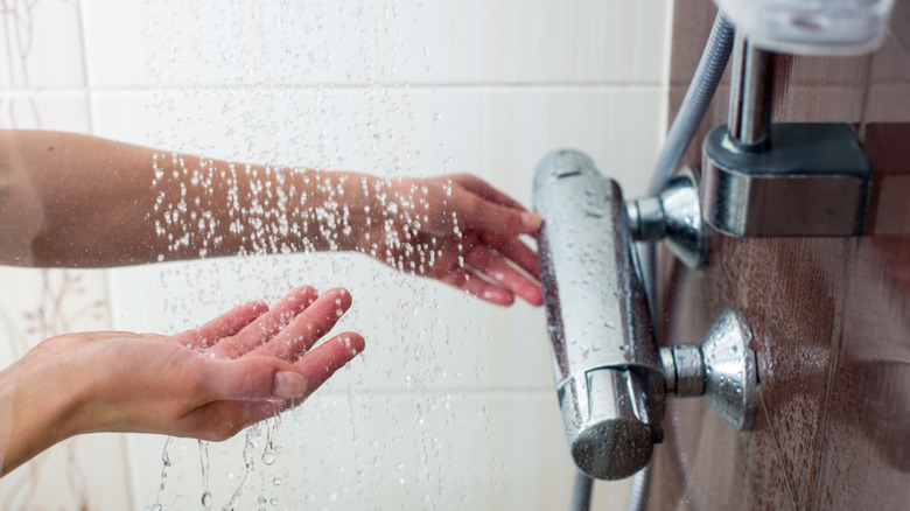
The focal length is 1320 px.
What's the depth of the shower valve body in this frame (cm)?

approximately 93.8 centimetres

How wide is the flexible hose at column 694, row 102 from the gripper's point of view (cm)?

approximately 1.7 centimetres

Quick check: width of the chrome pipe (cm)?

approximately 2.2 centimetres

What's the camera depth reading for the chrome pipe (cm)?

approximately 72.0 centimetres

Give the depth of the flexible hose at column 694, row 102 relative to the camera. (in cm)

approximately 98.2 centimetres

